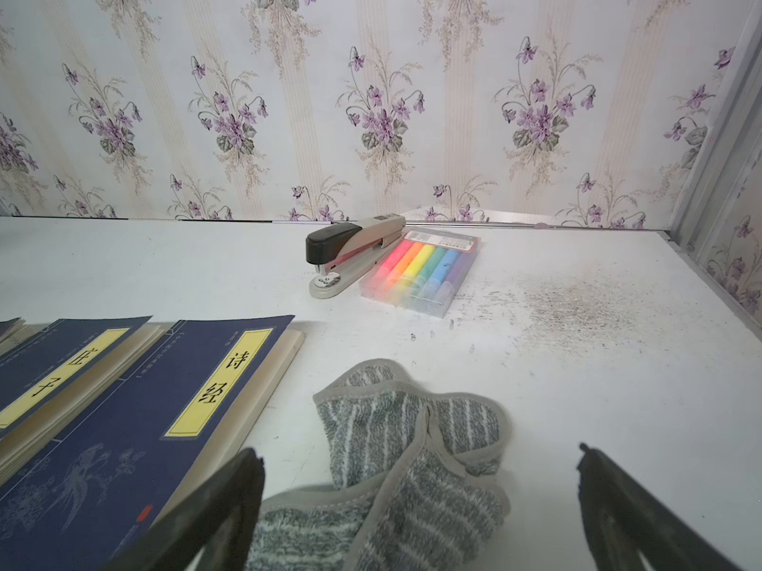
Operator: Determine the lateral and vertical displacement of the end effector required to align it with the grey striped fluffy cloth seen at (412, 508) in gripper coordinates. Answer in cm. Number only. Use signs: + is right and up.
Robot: [0.1, -8.9]
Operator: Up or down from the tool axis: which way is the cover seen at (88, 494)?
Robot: down
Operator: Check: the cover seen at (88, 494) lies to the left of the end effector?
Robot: Yep.
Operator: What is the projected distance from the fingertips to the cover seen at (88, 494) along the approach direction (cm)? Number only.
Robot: 5.7
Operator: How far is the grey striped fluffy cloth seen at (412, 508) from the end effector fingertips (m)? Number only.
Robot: 0.098
